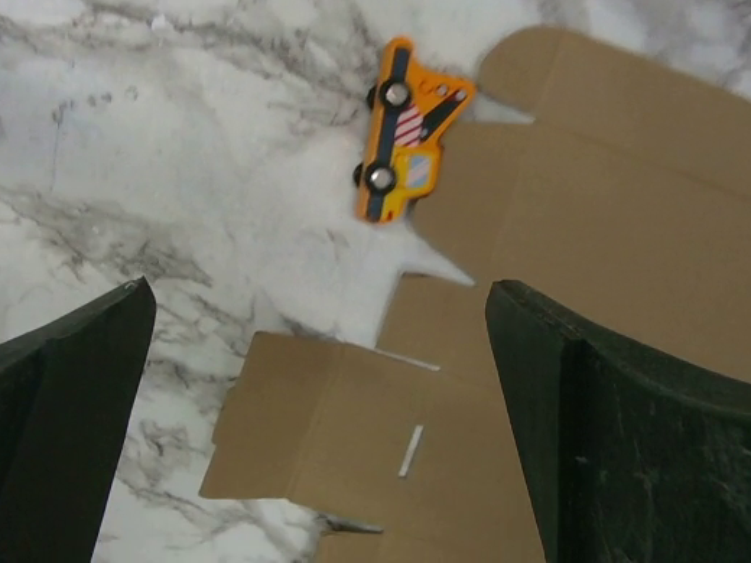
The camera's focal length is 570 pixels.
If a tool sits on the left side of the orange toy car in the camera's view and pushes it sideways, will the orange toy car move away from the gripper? yes
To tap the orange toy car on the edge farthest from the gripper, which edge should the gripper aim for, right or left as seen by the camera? right
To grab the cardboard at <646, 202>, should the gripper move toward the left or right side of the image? right
